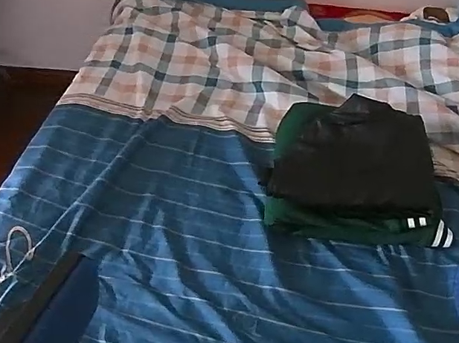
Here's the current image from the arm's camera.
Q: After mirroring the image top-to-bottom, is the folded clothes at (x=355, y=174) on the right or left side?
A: Right
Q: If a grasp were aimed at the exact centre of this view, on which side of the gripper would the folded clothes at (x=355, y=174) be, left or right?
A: Right
